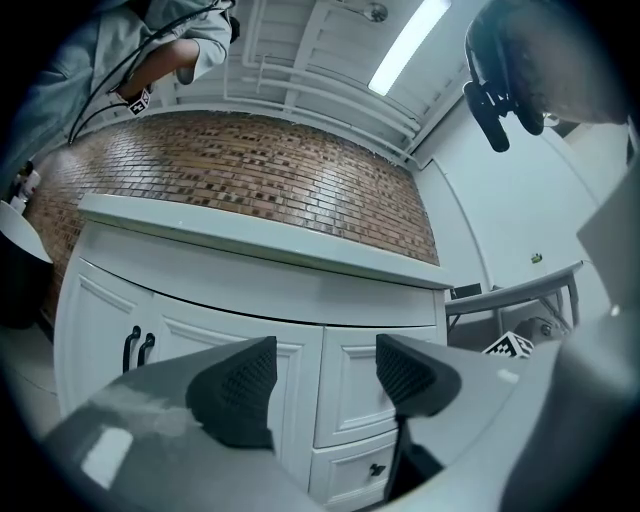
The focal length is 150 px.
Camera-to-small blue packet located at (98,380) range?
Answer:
Not found
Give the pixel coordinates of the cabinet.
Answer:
(350,370)
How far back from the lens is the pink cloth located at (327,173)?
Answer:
No pink cloth in this image
